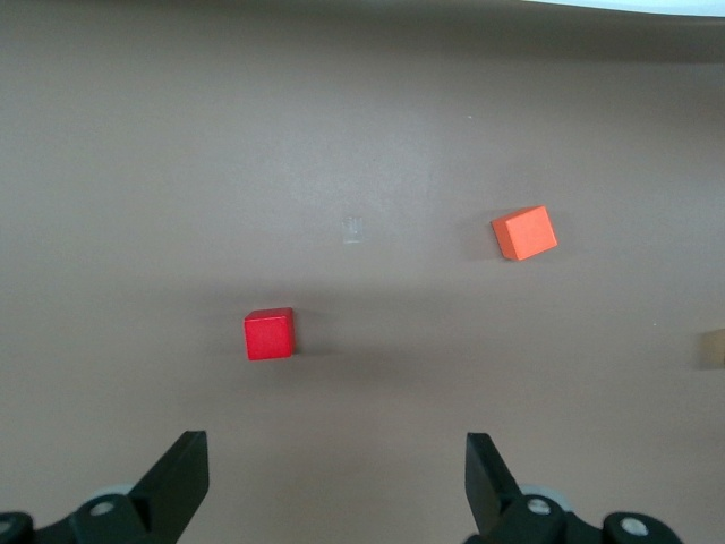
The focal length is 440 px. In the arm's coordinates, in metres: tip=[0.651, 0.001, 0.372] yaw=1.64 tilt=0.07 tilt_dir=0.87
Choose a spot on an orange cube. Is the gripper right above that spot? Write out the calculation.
Orange cube: pixel (525, 231)
Spot straight below the gripper: (342, 286)
Gap right in the picture ~ 0.210 m
Gap up in the picture ~ 0.064 m
Picture right, in the arm's axes = (cos(yaw), sin(yaw)) = (cos(1.64), sin(1.64)) = (-0.069, 0.998)
Picture up, in the arm's axes = (-sin(yaw), cos(yaw)) = (-0.998, -0.069)
Move = gap right * picture right + gap up * picture up = 0.210 * (-0.069, 0.998) + 0.064 * (-0.998, -0.069) = (-0.078, 0.205) m
New position = tip + move = (0.651, 0.001) + (-0.078, 0.205) = (0.573, 0.206) m
Length of the move = sqrt((-0.078)**2 + 0.205**2) = 0.219 m
Lined up (within 0.02 m)? 0.219 >= 0.02, so no
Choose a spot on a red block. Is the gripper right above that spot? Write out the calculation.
Red block: pixel (267, 328)
Spot straight below the gripper: (342, 286)
Gap right in the picture ~ -0.085 m
Gap up in the picture ~ -0.037 m
Picture right, in the arm's axes = (cos(yaw), sin(yaw)) = (cos(1.64), sin(1.64)) = (-0.069, 0.998)
Picture up, in the arm's axes = (-sin(yaw), cos(yaw)) = (-0.998, -0.069)
Move = gap right * picture right + gap up * picture up = -0.085 * (-0.069, 0.998) + (-0.037) * (-0.998, -0.069) = (0.043, -0.082) m
New position = tip + move = (0.651, 0.001) + (0.043, -0.082) = (0.694, -0.081) m
Length of the move = sqrt(0.043**2 + (-0.082)**2) = 0.093 m
Lined up (within 0.02 m)? 0.093 >= 0.02, so no
